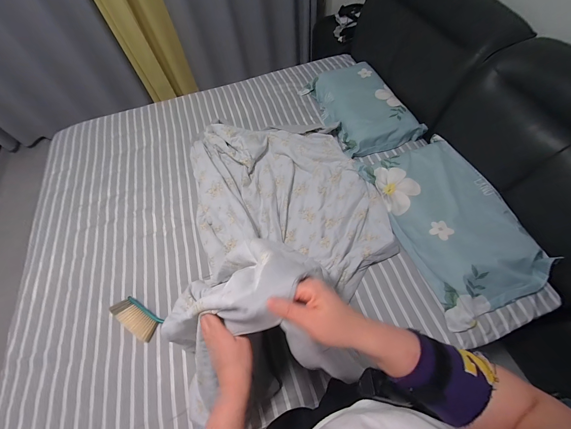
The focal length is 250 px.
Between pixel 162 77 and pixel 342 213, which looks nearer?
pixel 342 213

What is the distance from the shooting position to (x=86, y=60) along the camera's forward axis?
1800mm

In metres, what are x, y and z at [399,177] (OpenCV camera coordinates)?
(0.494, -0.158, 1.084)

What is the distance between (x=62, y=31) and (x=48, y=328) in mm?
1879

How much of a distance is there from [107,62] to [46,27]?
1.111 feet

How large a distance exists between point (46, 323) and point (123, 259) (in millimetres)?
341

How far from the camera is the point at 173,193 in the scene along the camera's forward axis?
1.239m

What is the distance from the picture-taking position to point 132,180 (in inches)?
51.14

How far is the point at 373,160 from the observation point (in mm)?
1272

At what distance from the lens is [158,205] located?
120.8 cm

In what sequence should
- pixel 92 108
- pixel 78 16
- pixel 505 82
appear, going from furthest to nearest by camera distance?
pixel 92 108, pixel 78 16, pixel 505 82

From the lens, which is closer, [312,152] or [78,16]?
[312,152]

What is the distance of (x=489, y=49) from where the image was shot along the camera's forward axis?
1.102 metres

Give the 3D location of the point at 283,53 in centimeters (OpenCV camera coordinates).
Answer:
(-1.4, -146.6, 227.7)

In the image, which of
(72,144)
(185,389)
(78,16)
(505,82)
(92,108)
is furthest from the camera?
(92,108)

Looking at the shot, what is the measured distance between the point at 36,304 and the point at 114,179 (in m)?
0.627

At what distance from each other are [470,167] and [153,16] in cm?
223.2

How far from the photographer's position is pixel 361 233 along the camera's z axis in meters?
1.052

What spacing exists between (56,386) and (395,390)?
1.145m

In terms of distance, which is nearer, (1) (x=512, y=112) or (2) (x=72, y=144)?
(1) (x=512, y=112)

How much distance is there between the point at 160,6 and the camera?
176.3 centimetres

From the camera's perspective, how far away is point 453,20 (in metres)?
1.178

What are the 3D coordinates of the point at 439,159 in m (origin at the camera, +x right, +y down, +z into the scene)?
(0.683, -0.243, 1.111)
